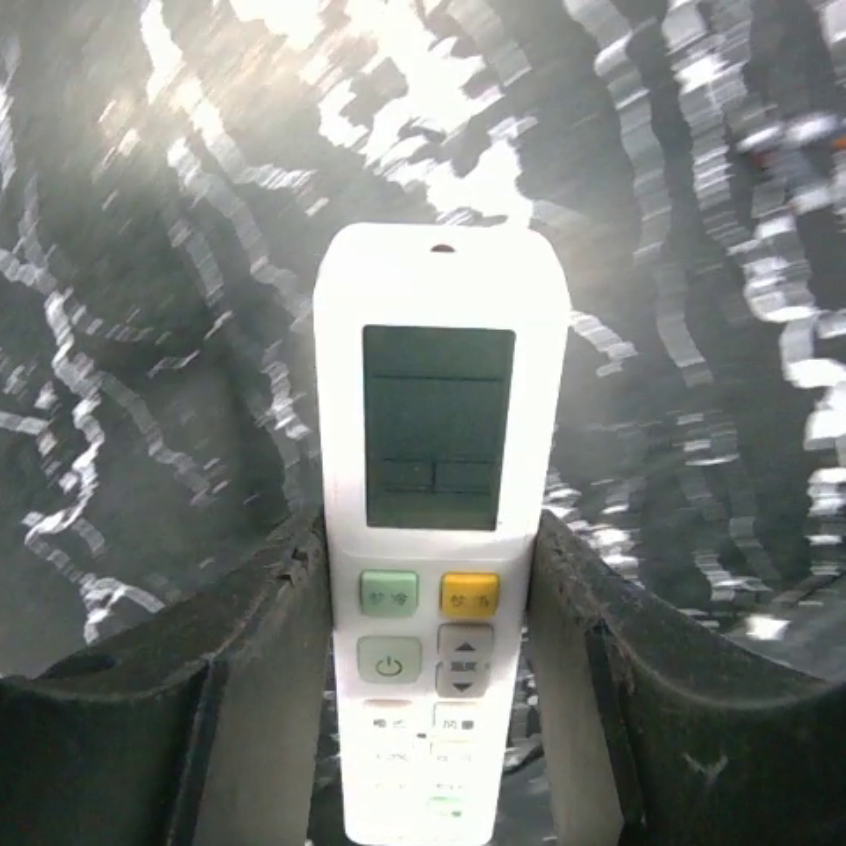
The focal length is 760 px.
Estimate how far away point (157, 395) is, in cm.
25.0
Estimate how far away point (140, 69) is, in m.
0.22
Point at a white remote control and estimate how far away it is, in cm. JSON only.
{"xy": [441, 298], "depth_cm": 10.2}
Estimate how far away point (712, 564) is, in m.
0.35
